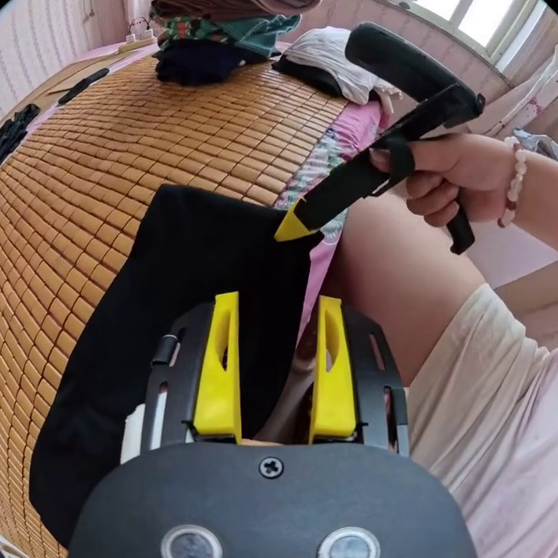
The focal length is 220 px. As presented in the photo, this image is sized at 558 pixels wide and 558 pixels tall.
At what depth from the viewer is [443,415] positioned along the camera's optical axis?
16.6 cm

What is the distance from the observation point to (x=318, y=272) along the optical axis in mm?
372

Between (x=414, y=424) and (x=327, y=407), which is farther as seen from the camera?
(x=414, y=424)

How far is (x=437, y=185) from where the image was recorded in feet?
0.47

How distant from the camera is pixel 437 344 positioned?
0.680ft

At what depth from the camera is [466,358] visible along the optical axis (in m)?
0.18

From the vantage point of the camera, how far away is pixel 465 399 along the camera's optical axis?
156 mm

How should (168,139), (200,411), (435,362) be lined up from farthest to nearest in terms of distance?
(168,139) → (435,362) → (200,411)

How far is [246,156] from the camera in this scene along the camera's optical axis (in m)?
0.40

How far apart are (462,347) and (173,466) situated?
27.1 cm

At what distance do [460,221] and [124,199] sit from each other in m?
0.49

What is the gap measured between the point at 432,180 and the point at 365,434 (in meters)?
0.18

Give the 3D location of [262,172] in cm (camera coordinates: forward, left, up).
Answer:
(38.8, 3.2, 19.7)

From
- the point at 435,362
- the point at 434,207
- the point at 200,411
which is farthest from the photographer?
the point at 435,362

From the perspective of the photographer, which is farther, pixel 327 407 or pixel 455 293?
pixel 455 293

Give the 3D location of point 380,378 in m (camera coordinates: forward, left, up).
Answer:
(0.072, -0.038, -0.037)

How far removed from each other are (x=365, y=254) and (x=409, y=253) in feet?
0.24

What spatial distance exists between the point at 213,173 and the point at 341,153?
287 millimetres

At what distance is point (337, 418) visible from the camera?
0.198 feet

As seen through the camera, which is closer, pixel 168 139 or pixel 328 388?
pixel 328 388

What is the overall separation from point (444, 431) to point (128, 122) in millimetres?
853

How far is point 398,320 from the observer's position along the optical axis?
26.6cm

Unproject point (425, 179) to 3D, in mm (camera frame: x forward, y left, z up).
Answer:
(139, -111, 78)
